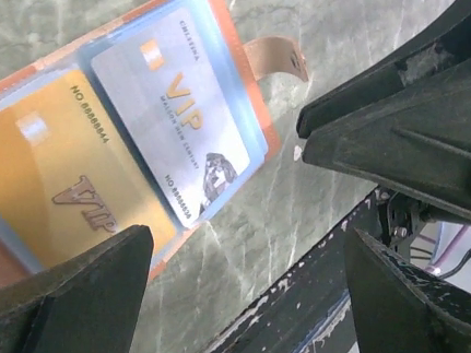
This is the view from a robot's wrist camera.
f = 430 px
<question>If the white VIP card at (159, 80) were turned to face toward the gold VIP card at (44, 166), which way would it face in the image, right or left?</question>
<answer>left</answer>
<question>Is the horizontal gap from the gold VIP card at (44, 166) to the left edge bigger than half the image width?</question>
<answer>no</answer>
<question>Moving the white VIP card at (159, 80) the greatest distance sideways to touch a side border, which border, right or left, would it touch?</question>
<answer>right</answer>
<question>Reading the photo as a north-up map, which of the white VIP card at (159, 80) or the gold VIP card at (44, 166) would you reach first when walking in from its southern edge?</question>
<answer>the gold VIP card</answer>
